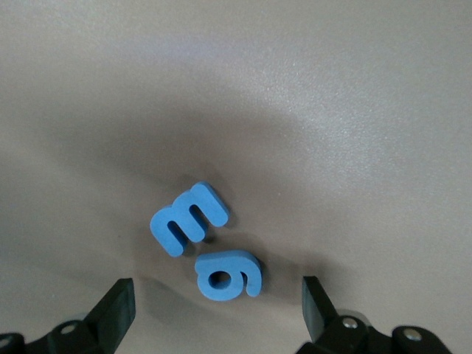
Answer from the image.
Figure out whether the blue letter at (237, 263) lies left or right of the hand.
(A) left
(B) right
B
